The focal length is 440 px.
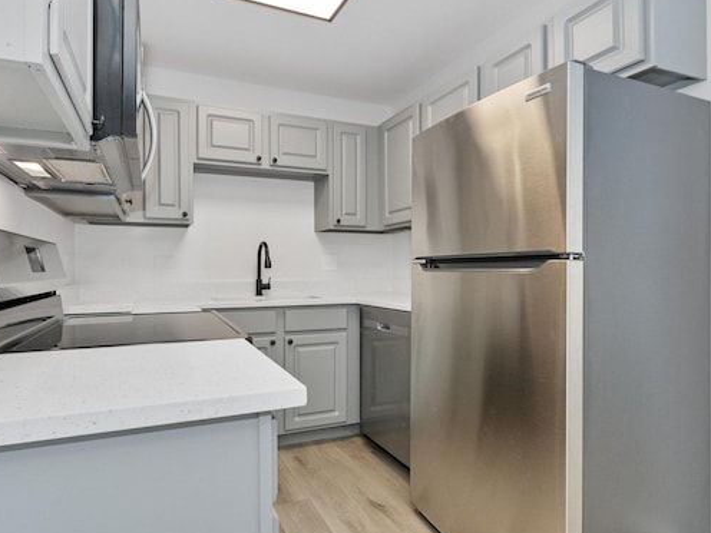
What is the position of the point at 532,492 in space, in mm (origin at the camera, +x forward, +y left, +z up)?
(1334, -515, -663)

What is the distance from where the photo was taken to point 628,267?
1.34 m

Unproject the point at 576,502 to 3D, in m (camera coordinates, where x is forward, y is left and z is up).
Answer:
(1.25, -0.60, -0.64)

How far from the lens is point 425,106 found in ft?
8.32

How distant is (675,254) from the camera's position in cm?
146

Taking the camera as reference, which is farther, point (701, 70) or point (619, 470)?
point (701, 70)

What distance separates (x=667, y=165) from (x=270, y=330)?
6.31 feet

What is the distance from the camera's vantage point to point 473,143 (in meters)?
1.54

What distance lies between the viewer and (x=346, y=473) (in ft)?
7.41

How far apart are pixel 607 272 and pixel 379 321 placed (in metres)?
1.39

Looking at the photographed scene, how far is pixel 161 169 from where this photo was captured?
98.2 inches

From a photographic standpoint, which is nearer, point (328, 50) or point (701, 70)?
point (701, 70)

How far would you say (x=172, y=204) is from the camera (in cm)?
253

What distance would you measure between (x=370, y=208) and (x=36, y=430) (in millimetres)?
2619

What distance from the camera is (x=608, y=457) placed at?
130 centimetres

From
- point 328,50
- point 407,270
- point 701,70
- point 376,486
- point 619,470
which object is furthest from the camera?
point 407,270

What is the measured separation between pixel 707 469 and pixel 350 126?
2.49 metres

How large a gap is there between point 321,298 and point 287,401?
6.83ft

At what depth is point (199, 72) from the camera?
2769 mm

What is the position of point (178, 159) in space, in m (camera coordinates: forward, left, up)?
(2.54, 1.06, 0.63)

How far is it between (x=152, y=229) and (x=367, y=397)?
1718mm

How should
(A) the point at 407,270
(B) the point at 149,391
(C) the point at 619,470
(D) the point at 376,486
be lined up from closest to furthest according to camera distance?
(B) the point at 149,391 → (C) the point at 619,470 → (D) the point at 376,486 → (A) the point at 407,270

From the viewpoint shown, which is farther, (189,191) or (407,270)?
(407,270)
